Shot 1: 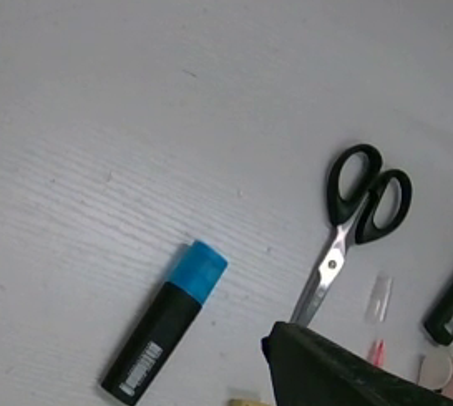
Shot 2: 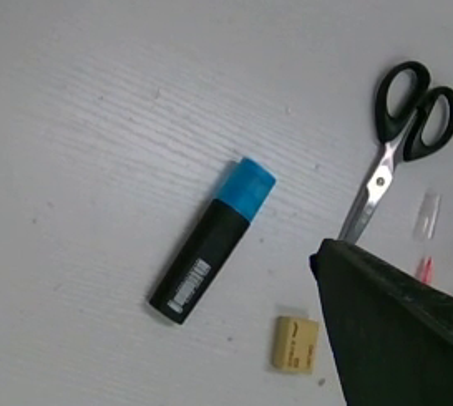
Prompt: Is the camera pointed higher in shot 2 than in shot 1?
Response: no

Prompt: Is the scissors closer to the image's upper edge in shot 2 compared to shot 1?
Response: yes

